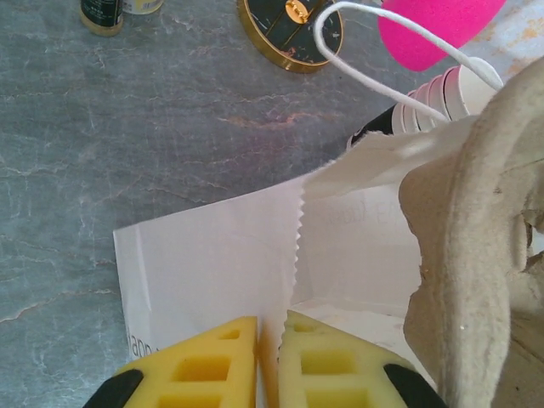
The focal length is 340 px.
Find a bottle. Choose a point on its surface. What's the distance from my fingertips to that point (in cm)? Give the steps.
Where the fingertips would meet: pixel (272, 328), depth ≈ 9.4 cm
Bottle: pixel (100, 16), depth ≈ 31.4 cm
Forward = object depth - fingertip depth = 31.4 - 9.4 = 22.0 cm
Right of the fingertips ≈ -16.0 cm
Down from the fingertips ≈ -21.3 cm
Total distance = √(forward² + right² + down²) = √(22.0² + (-16.0)² + (-21.3)²) = 34.5 cm
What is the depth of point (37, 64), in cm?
30.9
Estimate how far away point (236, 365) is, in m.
0.064
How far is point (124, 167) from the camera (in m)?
0.329
